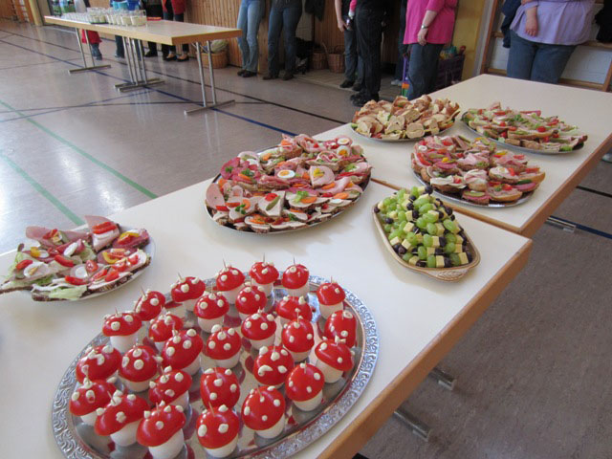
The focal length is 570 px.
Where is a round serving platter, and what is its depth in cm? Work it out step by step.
Position in the image: (516, 146)
Opposite edges: (462, 123), (579, 149)
Apparent span = sqrt((579 - 462)^2 + (149 - 123)^2) = 120 px
Real span ≈ 42.4 cm
Depth = focal length * real span / apparent span = 570 * 42.4 / 120 = 201.4 cm
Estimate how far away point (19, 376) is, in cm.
135.6
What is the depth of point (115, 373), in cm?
133.4
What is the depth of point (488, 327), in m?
2.16
